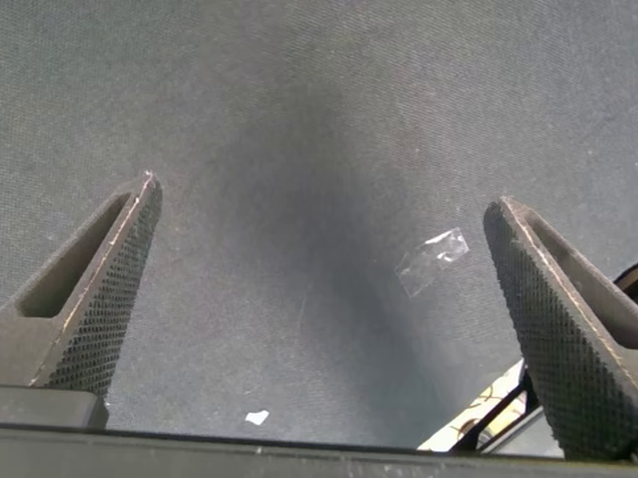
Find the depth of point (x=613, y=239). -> 38.8 cm
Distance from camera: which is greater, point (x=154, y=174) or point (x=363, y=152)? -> point (x=363, y=152)
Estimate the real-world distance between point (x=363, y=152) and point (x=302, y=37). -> 8.2 cm
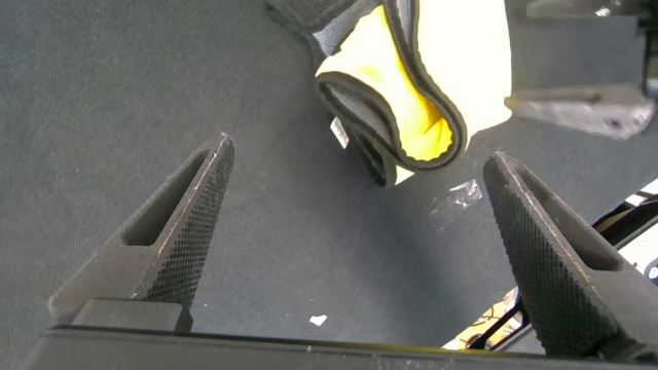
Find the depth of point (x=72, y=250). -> 25.1 cm
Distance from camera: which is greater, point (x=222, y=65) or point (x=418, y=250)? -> point (x=418, y=250)
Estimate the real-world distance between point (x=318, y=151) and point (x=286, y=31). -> 9.7 cm
